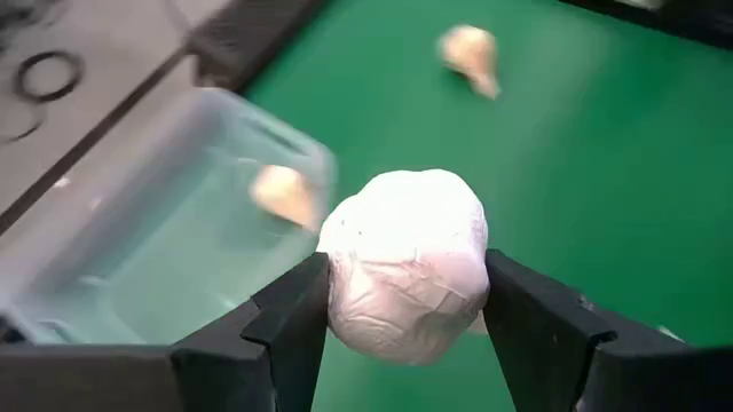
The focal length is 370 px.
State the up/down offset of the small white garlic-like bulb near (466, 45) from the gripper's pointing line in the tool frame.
Up 84 millimetres.
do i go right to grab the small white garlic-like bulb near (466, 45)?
Yes.
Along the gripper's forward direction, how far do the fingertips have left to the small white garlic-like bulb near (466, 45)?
294 millimetres.
